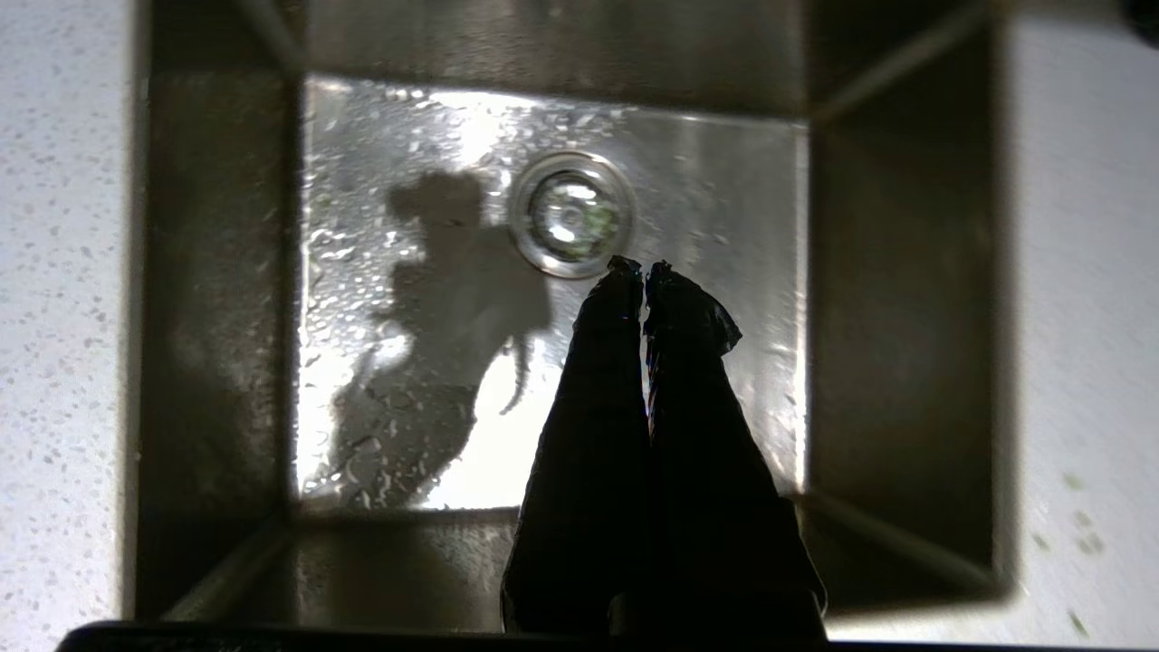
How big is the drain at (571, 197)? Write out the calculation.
Physical span ≈ 11.8 cm
Opposite edges: (571, 152), (571, 277)
Span in pixels = 277 - 152 = 125 px
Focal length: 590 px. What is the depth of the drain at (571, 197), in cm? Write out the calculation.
Depth = focal length · physical span / span in pixels = 590 · 11.8 / 125 = 55.7 cm
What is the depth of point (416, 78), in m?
0.50
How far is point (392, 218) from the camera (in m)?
0.54
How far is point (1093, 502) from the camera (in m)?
0.42
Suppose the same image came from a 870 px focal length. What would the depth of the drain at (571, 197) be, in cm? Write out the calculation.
Depth = focal length · physical span / span in pixels = 870 · 11.8 / 125 = 82.1 cm
